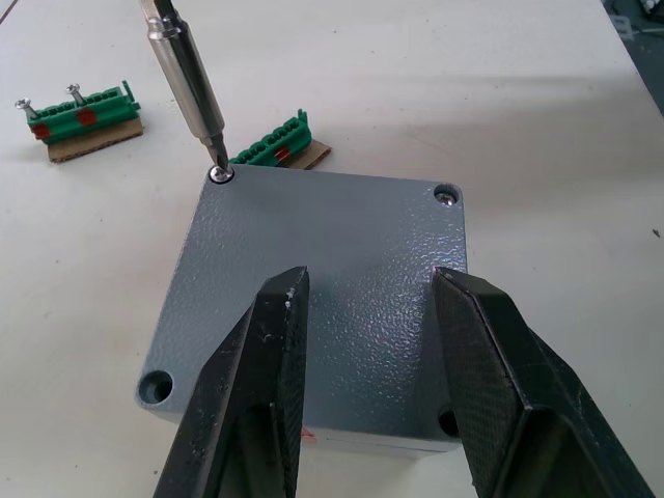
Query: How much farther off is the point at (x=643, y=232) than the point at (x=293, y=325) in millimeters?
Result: My estimate is 104 mm.
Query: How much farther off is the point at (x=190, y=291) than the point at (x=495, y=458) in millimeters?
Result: My estimate is 39 mm.
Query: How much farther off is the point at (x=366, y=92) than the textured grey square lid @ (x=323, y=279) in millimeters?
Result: My estimate is 124 mm.
